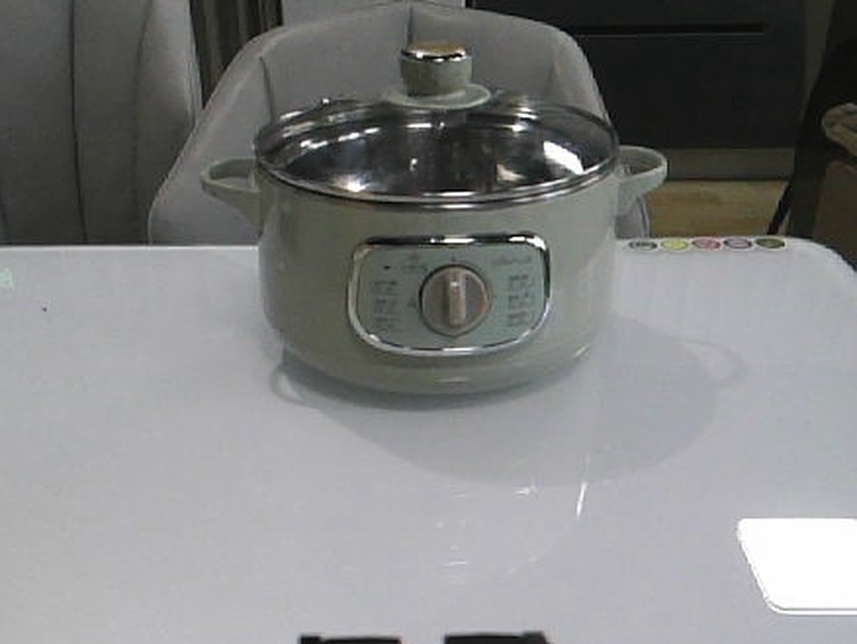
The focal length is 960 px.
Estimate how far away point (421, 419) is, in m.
0.615
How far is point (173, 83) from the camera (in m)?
1.305
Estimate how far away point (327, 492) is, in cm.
54.6
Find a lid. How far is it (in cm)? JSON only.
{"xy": [447, 141], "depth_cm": 60.0}
